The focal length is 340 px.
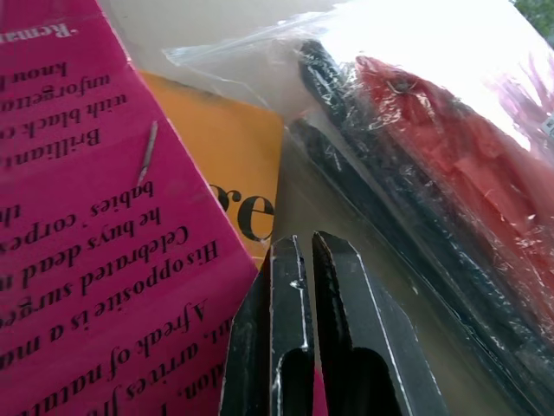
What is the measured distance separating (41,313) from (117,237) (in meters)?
0.024

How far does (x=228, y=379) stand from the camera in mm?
56

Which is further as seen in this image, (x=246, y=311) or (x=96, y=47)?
(x=96, y=47)

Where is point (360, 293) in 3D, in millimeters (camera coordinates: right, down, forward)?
(18, 17, 69)

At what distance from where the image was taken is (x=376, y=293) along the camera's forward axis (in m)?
0.072

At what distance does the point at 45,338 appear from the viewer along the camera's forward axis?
0.077m

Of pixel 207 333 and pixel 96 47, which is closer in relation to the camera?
pixel 207 333

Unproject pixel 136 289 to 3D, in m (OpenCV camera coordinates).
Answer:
(-0.034, 0.020, 0.085)

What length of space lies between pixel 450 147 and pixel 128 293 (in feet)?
0.408

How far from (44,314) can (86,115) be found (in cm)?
5.9

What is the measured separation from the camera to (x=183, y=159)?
0.342 feet

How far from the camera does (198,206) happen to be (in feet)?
0.320

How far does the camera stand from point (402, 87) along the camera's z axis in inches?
5.34

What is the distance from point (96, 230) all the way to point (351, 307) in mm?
68

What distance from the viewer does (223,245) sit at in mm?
93

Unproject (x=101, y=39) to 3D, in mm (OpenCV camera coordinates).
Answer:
(-60, -60, 120)

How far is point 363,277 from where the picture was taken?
75mm

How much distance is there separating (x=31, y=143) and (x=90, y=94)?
0.023m

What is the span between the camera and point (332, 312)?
0.065 metres

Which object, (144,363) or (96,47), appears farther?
(96,47)
